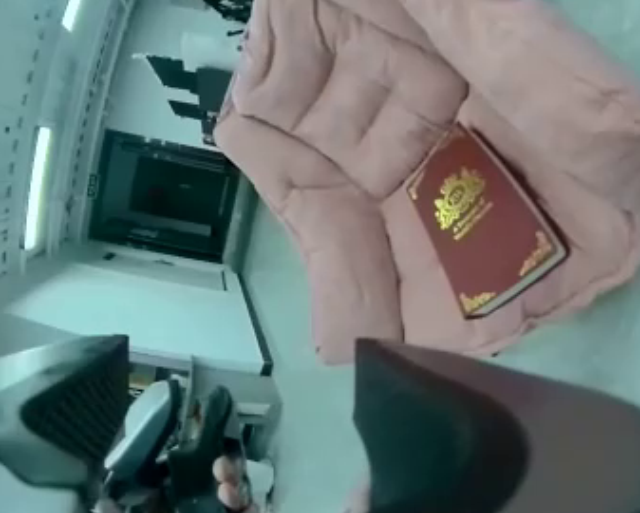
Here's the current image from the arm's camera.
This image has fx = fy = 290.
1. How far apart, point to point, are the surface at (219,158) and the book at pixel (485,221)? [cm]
roughly 374.7cm
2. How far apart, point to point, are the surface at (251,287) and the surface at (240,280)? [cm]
roughly 52.5cm
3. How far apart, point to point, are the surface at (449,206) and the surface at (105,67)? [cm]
roughly 451.8cm
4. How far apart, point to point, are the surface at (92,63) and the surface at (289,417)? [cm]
roughly 442.7cm
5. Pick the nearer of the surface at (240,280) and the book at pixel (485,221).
the book at pixel (485,221)
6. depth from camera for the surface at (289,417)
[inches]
roughly 80.1in
